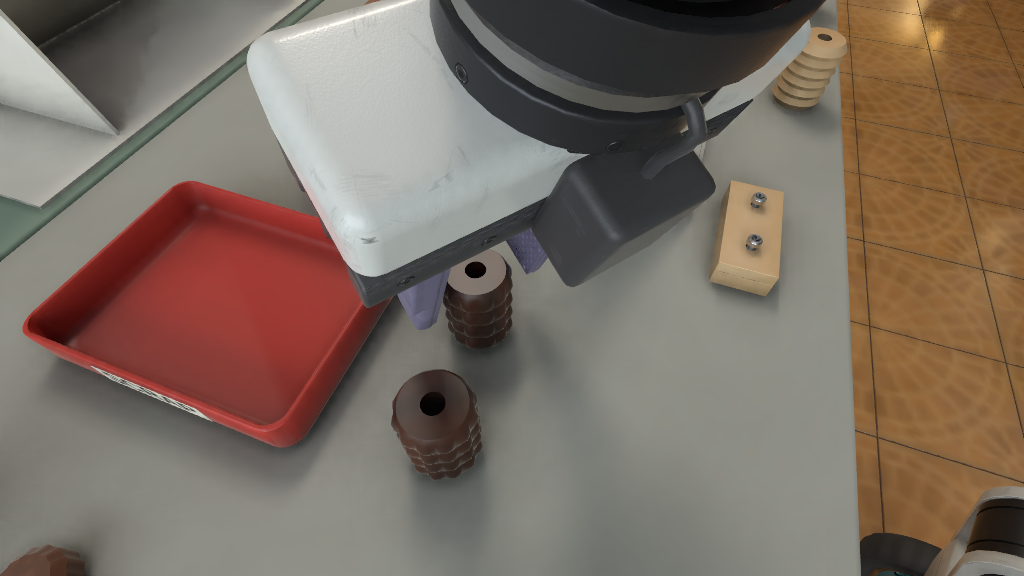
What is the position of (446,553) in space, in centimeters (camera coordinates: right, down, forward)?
(-3.1, 12.4, 23.1)

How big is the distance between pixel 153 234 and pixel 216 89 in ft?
0.632

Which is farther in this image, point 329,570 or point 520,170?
point 329,570

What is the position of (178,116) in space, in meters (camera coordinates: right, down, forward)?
(-0.290, -0.149, 0.431)

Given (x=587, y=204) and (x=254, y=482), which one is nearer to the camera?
(x=587, y=204)

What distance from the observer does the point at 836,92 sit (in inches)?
17.69

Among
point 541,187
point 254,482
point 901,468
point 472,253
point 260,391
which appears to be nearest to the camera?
point 541,187

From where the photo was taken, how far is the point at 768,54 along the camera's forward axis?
77mm

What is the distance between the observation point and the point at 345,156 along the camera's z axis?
3.45 inches

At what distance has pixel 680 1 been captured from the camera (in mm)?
73

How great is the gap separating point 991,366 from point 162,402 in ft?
5.289

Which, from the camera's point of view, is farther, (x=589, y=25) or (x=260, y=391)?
(x=260, y=391)

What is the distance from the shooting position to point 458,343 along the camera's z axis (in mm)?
297

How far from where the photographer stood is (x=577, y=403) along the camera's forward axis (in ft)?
0.902

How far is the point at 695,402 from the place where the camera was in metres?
0.275

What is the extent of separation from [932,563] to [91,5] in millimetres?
1267

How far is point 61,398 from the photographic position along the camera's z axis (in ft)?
0.905

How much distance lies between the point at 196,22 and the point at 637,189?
0.598 metres

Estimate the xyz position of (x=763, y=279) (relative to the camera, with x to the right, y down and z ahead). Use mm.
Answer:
(155, -5, 306)

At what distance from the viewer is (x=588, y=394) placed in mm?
278

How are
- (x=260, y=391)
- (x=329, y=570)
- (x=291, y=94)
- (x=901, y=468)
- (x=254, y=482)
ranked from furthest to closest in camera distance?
(x=901, y=468)
(x=260, y=391)
(x=254, y=482)
(x=329, y=570)
(x=291, y=94)

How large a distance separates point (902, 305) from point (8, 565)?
1.625m
